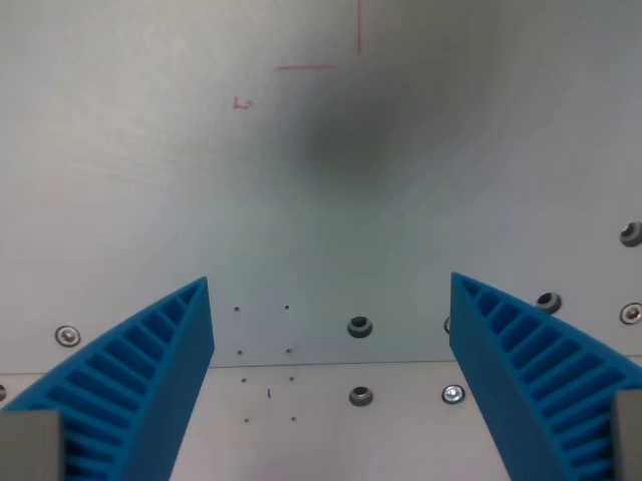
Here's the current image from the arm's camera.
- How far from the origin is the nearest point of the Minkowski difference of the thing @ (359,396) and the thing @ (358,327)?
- 0.044 metres
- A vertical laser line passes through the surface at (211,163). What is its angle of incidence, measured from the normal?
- 0 deg
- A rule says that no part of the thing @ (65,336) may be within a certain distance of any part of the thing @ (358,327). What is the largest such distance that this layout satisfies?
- 0.194 metres
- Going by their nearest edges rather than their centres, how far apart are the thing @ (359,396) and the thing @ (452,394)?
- 0.053 metres
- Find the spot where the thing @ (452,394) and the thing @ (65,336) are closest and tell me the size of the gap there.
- 0.271 metres
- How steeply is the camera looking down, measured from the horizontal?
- 68 deg
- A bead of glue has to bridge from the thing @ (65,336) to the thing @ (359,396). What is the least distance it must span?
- 0.202 metres
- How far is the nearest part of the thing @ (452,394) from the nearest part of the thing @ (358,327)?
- 0.076 metres
